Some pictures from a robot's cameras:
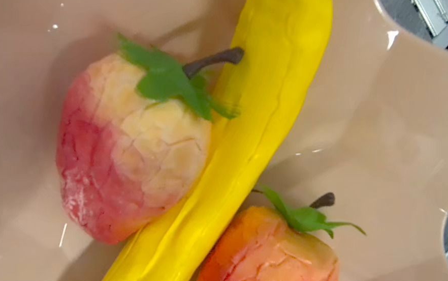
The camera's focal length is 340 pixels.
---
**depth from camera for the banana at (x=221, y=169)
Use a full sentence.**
The estimated depth of the banana at (x=221, y=169) from the camera is 128 millimetres.

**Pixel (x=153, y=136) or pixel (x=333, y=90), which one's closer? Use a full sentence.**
In the comparison between pixel (x=333, y=90) and pixel (x=153, y=136), the closer to the camera is pixel (x=153, y=136).

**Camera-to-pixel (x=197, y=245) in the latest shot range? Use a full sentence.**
The image puts pixel (x=197, y=245) in the latest shot at a depth of 132 millimetres.

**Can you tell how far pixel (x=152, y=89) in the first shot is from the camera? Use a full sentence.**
The image puts pixel (x=152, y=89) in the first shot at a depth of 101 millimetres.

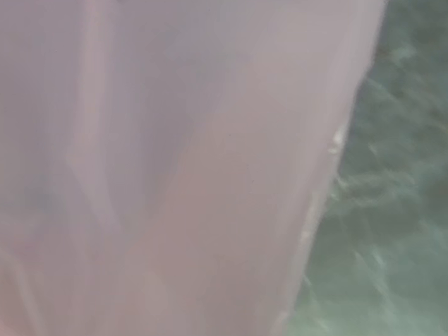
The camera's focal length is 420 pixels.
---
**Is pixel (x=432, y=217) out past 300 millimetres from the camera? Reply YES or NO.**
NO

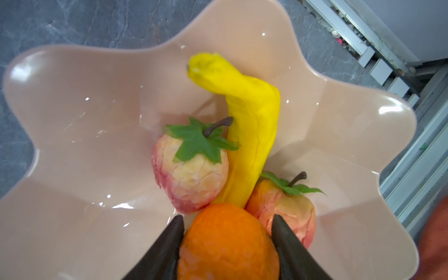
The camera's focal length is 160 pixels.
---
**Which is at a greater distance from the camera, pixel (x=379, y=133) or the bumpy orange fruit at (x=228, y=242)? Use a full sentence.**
Looking at pixel (x=379, y=133) and the bumpy orange fruit at (x=228, y=242), the one further back is pixel (x=379, y=133).

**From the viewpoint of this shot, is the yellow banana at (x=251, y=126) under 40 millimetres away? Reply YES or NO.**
NO

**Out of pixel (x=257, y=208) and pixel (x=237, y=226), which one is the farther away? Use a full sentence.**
Of pixel (x=257, y=208) and pixel (x=237, y=226), the one sitting further away is pixel (x=257, y=208).

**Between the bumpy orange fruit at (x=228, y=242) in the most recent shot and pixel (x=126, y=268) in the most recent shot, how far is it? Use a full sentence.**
The distance separating pixel (x=126, y=268) in the most recent shot and the bumpy orange fruit at (x=228, y=242) in the most recent shot is roughly 122 millimetres.

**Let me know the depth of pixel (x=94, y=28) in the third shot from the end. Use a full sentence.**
The camera sees pixel (x=94, y=28) in the third shot from the end at a depth of 114 millimetres.

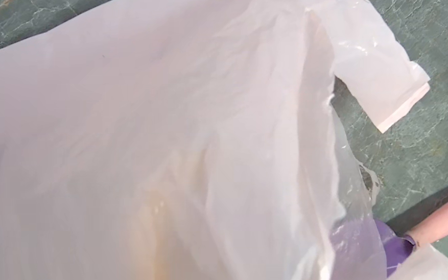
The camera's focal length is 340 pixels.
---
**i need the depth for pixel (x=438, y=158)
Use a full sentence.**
Relative to the camera, pixel (x=438, y=158) sits at a depth of 326 millimetres.

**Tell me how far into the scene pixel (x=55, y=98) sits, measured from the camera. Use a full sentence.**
Relative to the camera, pixel (x=55, y=98) sits at a depth of 324 millimetres.

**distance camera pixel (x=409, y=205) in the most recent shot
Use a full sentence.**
The camera sees pixel (x=409, y=205) in the most recent shot at a depth of 316 millimetres.

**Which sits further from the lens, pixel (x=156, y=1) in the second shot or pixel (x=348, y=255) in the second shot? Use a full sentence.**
Comparing pixel (x=156, y=1) in the second shot and pixel (x=348, y=255) in the second shot, the more distant object is pixel (x=348, y=255) in the second shot.

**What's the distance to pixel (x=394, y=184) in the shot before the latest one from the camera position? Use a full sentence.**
From where the picture was taken, pixel (x=394, y=184) in the shot before the latest one is about 180 millimetres away.

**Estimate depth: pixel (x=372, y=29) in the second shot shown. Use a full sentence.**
The z-distance from the camera to pixel (x=372, y=29) in the second shot shown is 132 millimetres.

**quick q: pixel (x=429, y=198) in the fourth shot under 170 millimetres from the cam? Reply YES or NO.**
NO

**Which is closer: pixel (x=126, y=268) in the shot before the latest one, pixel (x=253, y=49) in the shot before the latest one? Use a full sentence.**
Of pixel (x=126, y=268) in the shot before the latest one and pixel (x=253, y=49) in the shot before the latest one, nearest the camera position is pixel (x=253, y=49) in the shot before the latest one.

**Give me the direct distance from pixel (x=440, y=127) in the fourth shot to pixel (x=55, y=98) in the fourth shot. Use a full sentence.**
Measured point to point, pixel (x=440, y=127) in the fourth shot and pixel (x=55, y=98) in the fourth shot are 374 millimetres apart.

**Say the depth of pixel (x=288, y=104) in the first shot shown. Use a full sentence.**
From where the picture was taken, pixel (x=288, y=104) in the first shot shown is about 117 millimetres away.

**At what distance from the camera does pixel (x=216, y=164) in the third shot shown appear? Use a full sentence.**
The z-distance from the camera to pixel (x=216, y=164) in the third shot shown is 89 millimetres.

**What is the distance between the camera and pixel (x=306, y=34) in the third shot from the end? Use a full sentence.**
The z-distance from the camera to pixel (x=306, y=34) in the third shot from the end is 132 millimetres.

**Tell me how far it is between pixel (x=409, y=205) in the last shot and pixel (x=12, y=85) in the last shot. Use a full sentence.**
The estimated distance from pixel (x=12, y=85) in the last shot to pixel (x=409, y=205) in the last shot is 381 millimetres.

